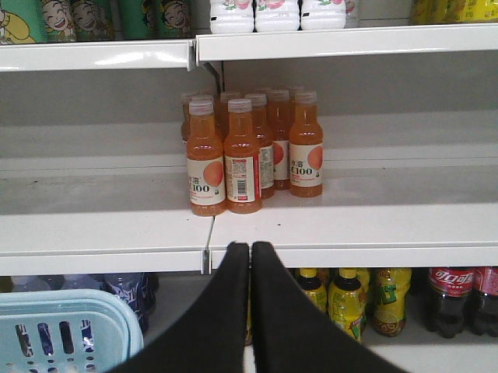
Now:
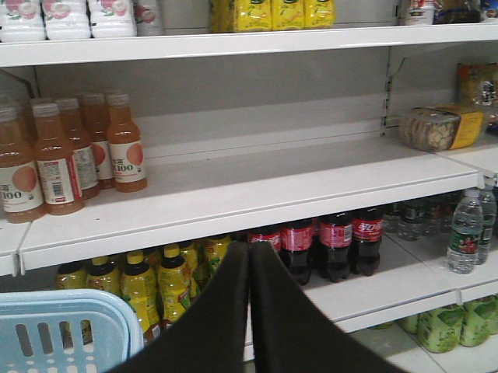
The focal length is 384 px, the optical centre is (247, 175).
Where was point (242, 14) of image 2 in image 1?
[482, 0]
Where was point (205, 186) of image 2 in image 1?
[390, 201]
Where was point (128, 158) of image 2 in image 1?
[309, 161]
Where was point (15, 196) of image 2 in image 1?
[203, 189]
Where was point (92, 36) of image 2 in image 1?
[300, 27]
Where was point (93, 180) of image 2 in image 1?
[270, 180]
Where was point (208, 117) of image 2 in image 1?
[392, 121]
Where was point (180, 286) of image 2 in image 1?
[354, 312]
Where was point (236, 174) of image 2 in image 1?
[427, 190]
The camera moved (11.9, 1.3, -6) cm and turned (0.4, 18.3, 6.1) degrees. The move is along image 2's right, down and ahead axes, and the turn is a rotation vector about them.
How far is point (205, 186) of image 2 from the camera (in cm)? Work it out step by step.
Match in image 1: (390, 201)
Lens distortion: small
Corrected for the turn = (390, 201) rotated by (-0.4, -18.3, -6.1) degrees = (263, 194)
Shift in x = 263 - 205 = 58 px
Pixels from centre = 263 - 247 = 16 px
Depth = (focal length * move right - pixels from centre * move ahead) / shift = (384 * 11.9 - 16 * (-6)) / 58 = (4569.6 - (-96)) / 58 = 4665.6 / 58 = 80.4 cm
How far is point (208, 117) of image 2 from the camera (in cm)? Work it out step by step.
Match in image 1: (392, 121)
Lens distortion: small
Corrected for the turn = (392, 121) rotated by (-0.4, -18.3, -6.1) degrees = (257, 119)
Shift in x = 257 - 208 = 49 px
Pixels from centre = 257 - 247 = 10 px
Depth = (focal length * move right - pixels from centre * move ahead) / shift = (384 * 11.9 - 10 * (-6)) / 49 = (4569.6 - (-60)) / 49 = 4629.6 / 49 = 94.5 cm
